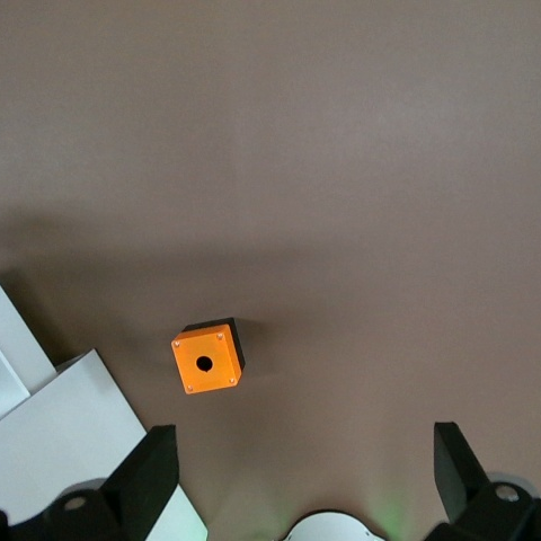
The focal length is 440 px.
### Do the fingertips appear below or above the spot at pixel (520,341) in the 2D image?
below

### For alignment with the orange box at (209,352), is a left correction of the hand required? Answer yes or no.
yes

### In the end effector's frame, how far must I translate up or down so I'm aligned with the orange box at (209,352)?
down: 9.3 centimetres

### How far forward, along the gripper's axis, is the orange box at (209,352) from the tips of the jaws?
roughly 40.4 centimetres

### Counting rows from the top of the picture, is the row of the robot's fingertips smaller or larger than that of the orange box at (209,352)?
larger

